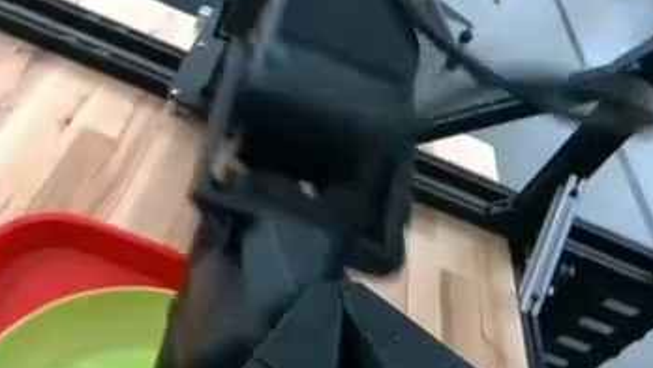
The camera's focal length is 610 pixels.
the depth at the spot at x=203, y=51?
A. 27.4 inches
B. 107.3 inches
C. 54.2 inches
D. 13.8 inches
A
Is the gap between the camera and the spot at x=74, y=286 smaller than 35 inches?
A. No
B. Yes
B
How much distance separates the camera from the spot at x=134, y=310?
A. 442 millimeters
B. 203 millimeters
A
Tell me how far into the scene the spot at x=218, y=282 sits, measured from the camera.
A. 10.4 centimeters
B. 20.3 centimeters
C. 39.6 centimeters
B
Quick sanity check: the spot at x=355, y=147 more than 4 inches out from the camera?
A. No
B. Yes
B
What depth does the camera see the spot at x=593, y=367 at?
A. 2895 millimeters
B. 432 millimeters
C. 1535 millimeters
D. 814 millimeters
D
